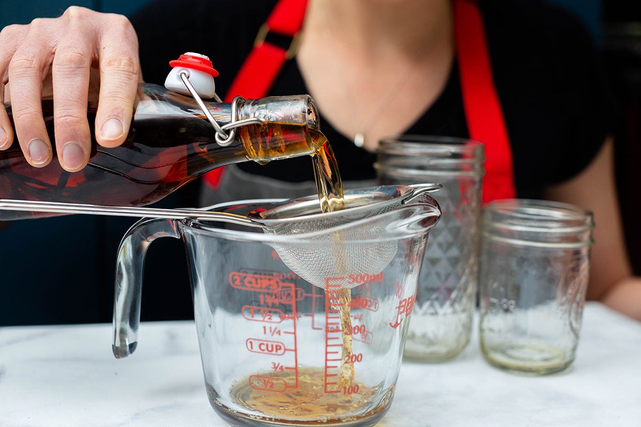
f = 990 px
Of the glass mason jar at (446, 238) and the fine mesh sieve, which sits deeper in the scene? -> the glass mason jar
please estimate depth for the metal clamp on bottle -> 50.1 cm
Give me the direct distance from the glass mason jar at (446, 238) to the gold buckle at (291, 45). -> 31.1 cm
